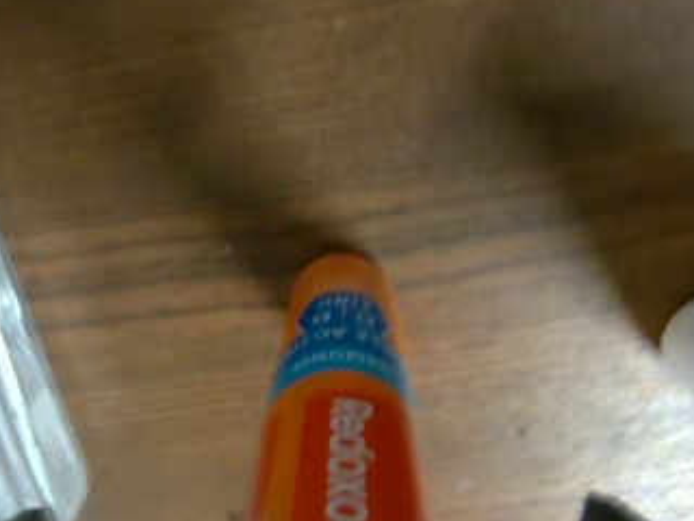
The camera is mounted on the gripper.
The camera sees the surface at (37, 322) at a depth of 18.9 cm.
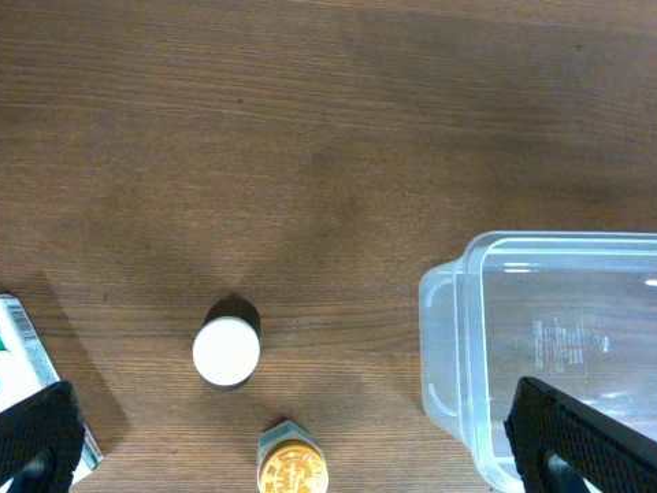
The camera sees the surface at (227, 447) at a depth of 29.3 cm.
